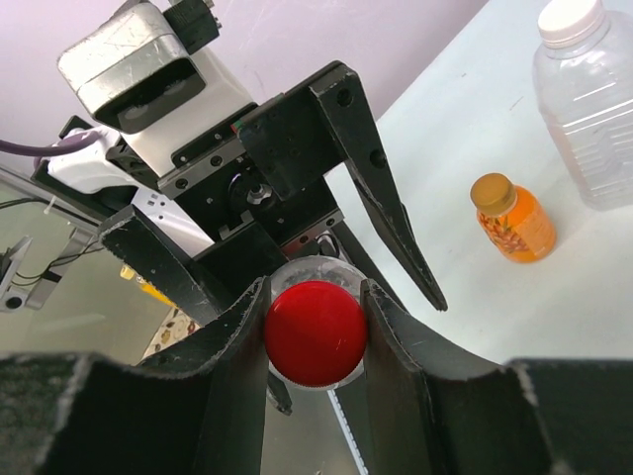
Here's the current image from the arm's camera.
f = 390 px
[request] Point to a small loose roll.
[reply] This image doesn't seem to have a small loose roll in it.
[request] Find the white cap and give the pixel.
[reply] (571, 20)
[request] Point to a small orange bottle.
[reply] (513, 219)
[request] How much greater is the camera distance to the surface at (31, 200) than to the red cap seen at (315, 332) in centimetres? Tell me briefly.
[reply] The range offset of the surface at (31, 200) beyond the red cap seen at (315, 332) is 56.0cm.
